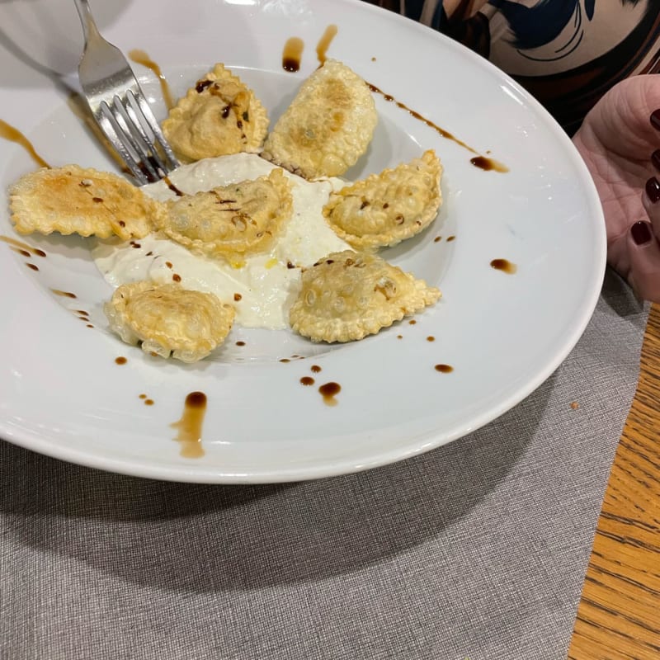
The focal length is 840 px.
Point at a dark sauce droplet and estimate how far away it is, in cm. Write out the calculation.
Position in the image: (190, 425)
Endpoints: (189, 458), (193, 392)
Span in the image = √((193 − 189)² + (458 − 392)²) = 66 px
Actual span ≈ 2.5 cm
Depth = focal length × actual span / span in the image = 840 × 2.5 / 66 = 31.8 cm
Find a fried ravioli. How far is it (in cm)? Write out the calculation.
Position in the image: (355, 298)
Endpoints: (290, 309), (437, 289)
Span in the image = √((437 − 290)² + (309 − 289)²) = 148 px
Actual span ≈ 6.7 cm
Depth = focal length × actual span / span in the image = 840 × 6.7 / 148 = 38.0 cm
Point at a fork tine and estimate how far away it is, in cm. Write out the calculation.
Position in the image: (137, 139)
Endpoints: (115, 96), (157, 179)
Span in the image = √((157 − 115)² + (179 − 96)²) = 93 px
Actual span ≈ 4.9 cm
Depth = focal length × actual span / span in the image = 840 × 4.9 / 93 = 44.3 cm
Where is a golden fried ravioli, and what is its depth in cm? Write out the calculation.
Position in the image: (82, 205)
Endpoints: (9, 198), (162, 211)
Span in the image = √((162 − 9)² + (211 − 198)²) = 154 px
Actual span ≈ 7.2 cm
Depth = focal length × actual span / span in the image = 840 × 7.2 / 154 = 39.3 cm
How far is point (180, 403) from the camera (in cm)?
32.6
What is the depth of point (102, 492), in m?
0.345
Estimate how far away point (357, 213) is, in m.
0.425
